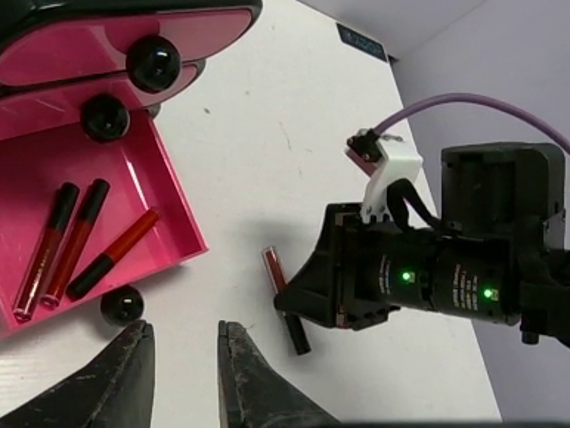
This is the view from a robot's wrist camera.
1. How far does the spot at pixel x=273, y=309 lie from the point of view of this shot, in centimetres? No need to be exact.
53 centimetres.
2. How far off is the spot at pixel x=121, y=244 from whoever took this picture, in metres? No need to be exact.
0.42 metres.
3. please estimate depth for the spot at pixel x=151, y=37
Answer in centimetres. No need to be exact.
31 centimetres.
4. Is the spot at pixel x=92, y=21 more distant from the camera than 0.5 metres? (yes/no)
No.
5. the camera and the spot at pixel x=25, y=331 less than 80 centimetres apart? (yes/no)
Yes.
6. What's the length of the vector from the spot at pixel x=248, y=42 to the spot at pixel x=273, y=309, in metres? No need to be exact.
0.32 metres.
